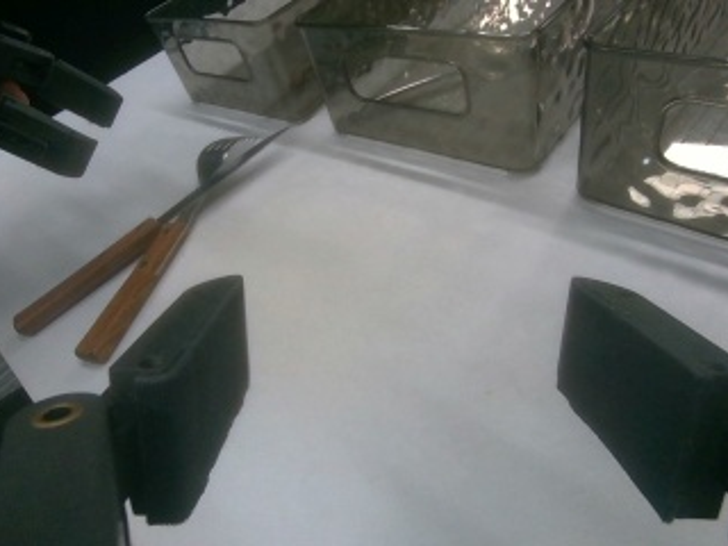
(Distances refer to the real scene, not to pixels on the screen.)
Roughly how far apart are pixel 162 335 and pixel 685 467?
7.9 centimetres

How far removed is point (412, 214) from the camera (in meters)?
0.27

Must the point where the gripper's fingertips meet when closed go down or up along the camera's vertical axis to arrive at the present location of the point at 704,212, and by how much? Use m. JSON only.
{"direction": "up", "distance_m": 0.031}

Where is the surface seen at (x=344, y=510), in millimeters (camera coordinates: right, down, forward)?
(-7, 84, 173)

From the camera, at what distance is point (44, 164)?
240mm

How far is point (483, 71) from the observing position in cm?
23.6

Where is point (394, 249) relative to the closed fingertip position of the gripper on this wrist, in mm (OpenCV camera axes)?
(8, -19, 142)

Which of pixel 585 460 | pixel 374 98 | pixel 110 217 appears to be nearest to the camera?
pixel 585 460

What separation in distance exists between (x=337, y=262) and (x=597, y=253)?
0.405 feet

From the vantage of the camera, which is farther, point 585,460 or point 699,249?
point 699,249

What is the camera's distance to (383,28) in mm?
254

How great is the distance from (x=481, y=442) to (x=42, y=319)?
0.25m

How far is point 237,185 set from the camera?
0.33 meters

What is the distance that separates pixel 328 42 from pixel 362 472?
9.21 inches

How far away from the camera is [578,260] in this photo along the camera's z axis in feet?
0.73

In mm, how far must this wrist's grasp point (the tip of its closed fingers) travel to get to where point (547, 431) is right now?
98

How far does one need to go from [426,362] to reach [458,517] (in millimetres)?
61

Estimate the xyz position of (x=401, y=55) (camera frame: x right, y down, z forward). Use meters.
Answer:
(0.020, -0.115, 0.261)

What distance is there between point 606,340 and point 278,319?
0.582ft

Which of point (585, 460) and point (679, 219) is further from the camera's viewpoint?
point (679, 219)

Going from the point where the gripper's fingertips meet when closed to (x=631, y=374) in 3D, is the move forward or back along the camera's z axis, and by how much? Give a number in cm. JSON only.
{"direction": "back", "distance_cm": 3.2}

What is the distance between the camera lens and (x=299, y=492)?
0.18 m

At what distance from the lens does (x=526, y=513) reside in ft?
0.52

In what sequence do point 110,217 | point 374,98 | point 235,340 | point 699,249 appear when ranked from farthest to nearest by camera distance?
1. point 110,217
2. point 374,98
3. point 699,249
4. point 235,340

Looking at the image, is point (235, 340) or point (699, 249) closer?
point (235, 340)

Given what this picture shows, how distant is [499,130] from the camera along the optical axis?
0.26m

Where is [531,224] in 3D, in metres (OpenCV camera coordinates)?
(0.082, -0.024, 0.244)
